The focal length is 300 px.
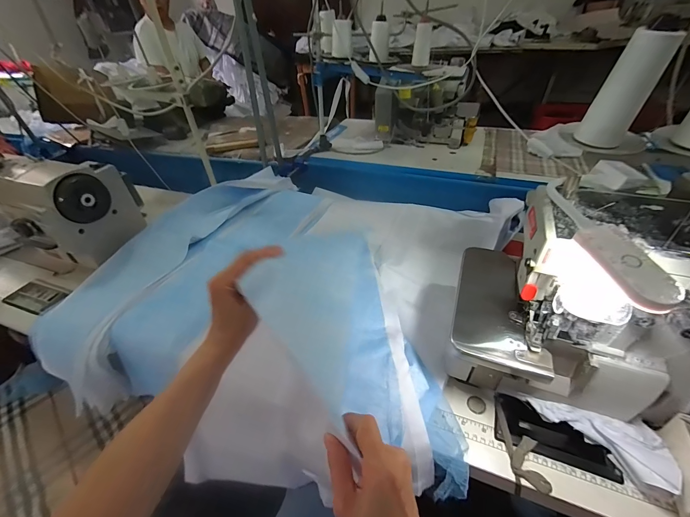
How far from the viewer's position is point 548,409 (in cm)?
40.1

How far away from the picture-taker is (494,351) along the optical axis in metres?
0.373

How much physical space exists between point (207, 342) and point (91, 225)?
1.733 feet

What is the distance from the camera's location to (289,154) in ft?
3.807

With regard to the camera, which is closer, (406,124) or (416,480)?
(416,480)

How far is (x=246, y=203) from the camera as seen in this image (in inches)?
33.00

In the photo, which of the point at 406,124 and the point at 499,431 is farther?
the point at 406,124

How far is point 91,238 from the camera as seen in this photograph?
662mm

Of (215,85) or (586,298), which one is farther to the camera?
(215,85)

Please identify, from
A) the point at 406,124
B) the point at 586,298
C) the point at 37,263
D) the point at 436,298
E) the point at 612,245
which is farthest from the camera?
the point at 406,124

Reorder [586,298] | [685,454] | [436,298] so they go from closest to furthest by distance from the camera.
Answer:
[586,298], [685,454], [436,298]

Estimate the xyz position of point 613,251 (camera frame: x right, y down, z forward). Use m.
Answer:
(0.213, -0.006, 0.241)

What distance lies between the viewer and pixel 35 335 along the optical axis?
0.569 metres

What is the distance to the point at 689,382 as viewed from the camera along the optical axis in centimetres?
34.2

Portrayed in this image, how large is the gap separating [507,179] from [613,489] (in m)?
0.773

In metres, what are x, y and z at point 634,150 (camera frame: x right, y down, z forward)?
(0.468, -0.174, 0.490)

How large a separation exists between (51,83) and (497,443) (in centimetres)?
173.2

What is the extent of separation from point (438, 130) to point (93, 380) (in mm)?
1205

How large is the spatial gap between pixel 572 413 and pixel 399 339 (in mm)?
234

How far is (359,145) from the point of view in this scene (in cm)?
115.2

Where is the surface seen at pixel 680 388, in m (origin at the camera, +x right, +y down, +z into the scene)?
(0.386, 0.150, 0.349)

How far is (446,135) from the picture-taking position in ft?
3.675
